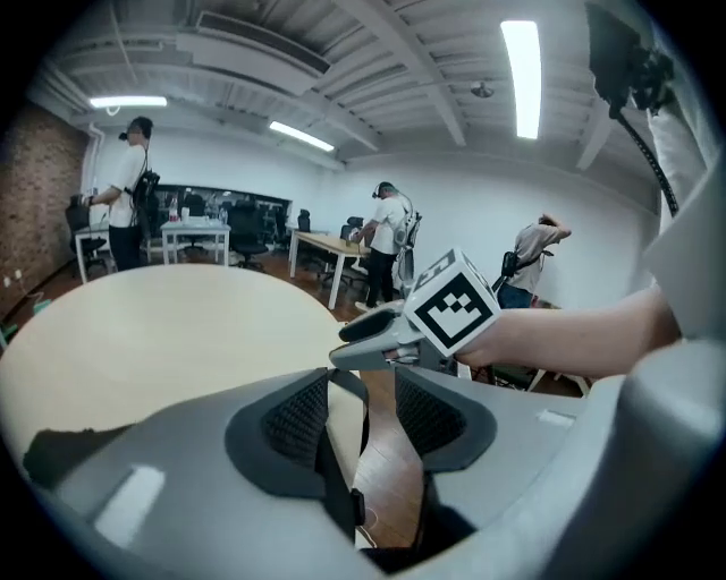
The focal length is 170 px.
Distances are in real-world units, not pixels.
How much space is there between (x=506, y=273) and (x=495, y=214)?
111.2 cm

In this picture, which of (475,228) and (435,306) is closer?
(435,306)

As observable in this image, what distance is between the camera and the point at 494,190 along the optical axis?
1.90 metres

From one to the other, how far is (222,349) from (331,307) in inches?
70.54

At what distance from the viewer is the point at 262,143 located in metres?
2.50

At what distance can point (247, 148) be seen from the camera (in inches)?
103.84

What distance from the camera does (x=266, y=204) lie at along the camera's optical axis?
3.58m

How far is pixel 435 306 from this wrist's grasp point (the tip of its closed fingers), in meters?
0.07

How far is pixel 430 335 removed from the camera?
0.471 ft

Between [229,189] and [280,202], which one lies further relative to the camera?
[280,202]

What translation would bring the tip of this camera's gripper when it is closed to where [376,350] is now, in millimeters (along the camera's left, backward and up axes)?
(-7, -70, -17)

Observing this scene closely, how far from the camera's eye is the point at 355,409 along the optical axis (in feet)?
0.81

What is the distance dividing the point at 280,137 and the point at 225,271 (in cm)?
375.4

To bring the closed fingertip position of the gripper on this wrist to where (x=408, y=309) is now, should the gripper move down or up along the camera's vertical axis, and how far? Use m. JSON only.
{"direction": "up", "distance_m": 0.033}

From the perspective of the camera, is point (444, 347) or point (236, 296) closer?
point (444, 347)

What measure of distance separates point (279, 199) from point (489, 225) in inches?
173.50

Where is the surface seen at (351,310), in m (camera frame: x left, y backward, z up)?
(0.149, -2.203, -0.317)

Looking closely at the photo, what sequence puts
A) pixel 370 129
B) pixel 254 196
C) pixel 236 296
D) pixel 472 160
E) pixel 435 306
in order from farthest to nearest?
1. pixel 254 196
2. pixel 370 129
3. pixel 472 160
4. pixel 236 296
5. pixel 435 306

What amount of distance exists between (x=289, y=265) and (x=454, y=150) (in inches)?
141.51

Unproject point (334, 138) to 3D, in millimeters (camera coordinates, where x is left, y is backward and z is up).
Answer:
(652, -3183, 3403)

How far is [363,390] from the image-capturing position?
28.6cm

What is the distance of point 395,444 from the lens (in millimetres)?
834

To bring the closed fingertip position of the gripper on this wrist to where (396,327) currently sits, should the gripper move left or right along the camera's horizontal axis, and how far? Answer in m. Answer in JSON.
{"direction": "right", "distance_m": 0.029}

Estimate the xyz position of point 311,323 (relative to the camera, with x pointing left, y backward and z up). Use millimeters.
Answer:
(143, -462, -103)

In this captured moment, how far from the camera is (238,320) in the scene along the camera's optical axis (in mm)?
386

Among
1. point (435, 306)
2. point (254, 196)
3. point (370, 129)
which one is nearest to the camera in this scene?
point (435, 306)

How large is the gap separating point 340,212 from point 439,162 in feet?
7.97
